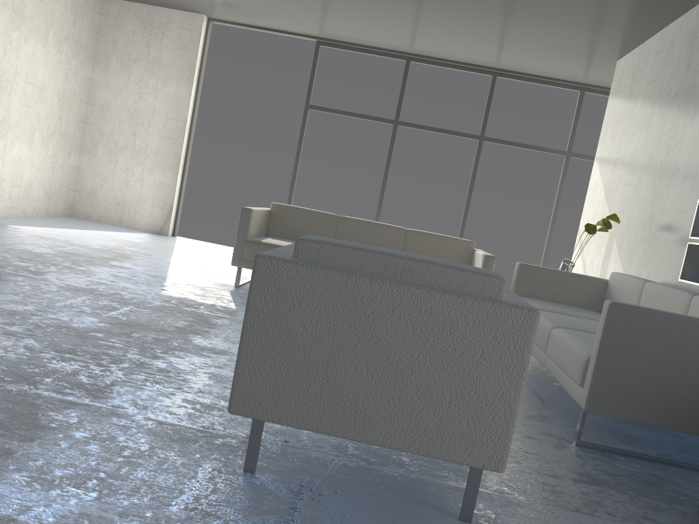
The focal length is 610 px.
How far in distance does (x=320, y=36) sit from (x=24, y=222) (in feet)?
11.8

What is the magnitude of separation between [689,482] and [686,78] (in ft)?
9.35

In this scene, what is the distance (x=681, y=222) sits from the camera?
365cm

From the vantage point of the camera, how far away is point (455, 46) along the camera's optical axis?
6047 mm

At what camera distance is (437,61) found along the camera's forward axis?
6.65 metres

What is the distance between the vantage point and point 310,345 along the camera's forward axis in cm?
158

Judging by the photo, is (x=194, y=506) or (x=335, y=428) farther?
(x=335, y=428)

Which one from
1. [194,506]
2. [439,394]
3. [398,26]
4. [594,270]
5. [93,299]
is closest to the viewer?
[194,506]

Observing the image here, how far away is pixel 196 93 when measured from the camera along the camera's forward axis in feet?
22.6

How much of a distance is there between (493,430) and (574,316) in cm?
218

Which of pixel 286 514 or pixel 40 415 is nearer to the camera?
pixel 286 514

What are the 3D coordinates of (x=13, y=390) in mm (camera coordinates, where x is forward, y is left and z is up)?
(1882, 1043, -400)

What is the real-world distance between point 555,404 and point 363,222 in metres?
2.42

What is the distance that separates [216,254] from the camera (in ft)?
20.1

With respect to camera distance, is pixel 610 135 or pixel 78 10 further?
pixel 78 10

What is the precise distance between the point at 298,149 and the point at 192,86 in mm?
1362

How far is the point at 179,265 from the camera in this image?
497 centimetres

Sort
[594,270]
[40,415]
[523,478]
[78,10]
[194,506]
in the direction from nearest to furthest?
[194,506] → [40,415] → [523,478] → [594,270] → [78,10]

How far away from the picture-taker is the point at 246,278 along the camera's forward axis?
496 cm

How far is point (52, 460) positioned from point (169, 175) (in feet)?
18.7

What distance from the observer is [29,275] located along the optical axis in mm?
3543

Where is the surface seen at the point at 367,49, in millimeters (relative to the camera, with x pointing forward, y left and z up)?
(6727, -201, 2363)

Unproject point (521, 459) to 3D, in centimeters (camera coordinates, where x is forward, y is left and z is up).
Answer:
(213, -60, -69)
